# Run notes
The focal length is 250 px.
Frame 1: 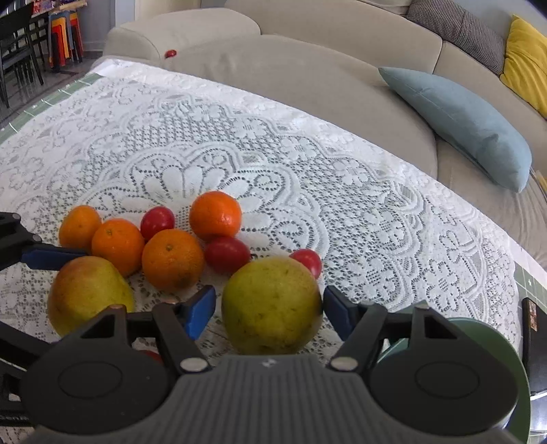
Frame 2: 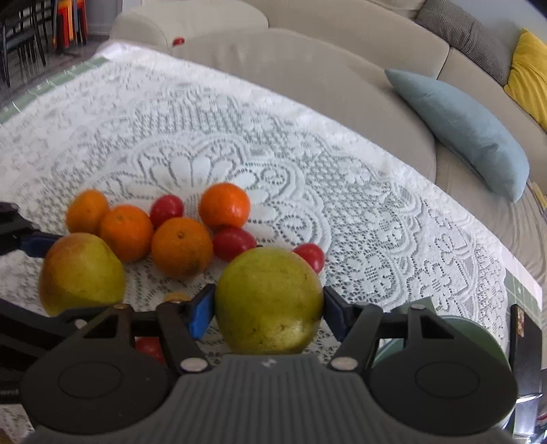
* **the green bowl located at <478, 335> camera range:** 5 inches
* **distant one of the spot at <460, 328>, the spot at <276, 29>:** The spot at <276, 29>
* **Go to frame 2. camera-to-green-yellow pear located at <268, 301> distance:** 4 inches
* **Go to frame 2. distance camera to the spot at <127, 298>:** 7 inches
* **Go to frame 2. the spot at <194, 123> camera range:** 12 inches
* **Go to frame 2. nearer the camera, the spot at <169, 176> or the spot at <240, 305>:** The spot at <240, 305>
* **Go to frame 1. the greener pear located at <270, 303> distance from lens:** 5 inches
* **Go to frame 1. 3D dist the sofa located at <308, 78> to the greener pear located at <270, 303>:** 21 inches
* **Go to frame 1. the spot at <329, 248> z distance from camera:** 9 inches
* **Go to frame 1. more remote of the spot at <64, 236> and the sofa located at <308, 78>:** The sofa located at <308, 78>
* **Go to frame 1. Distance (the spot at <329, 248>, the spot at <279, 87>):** 14 inches
